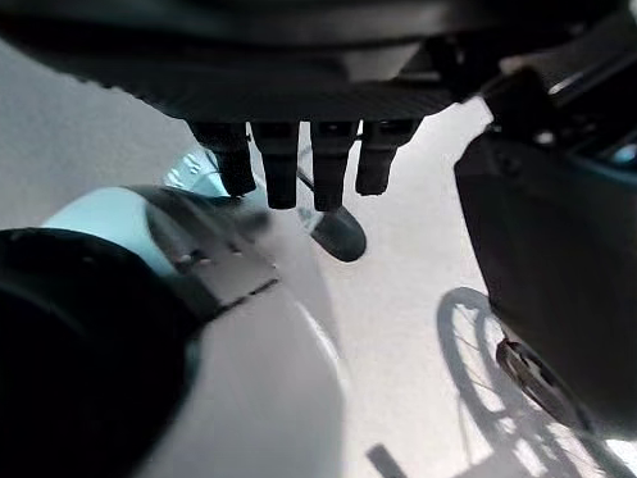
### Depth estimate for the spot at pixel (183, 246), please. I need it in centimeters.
10 centimeters

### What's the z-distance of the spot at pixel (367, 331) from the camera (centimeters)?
63 centimeters

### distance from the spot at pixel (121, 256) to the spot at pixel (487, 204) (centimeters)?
9 centimeters

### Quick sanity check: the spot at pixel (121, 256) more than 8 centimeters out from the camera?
yes

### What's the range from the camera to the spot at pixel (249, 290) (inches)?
4 inches

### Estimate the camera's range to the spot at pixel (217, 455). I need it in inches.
3 inches

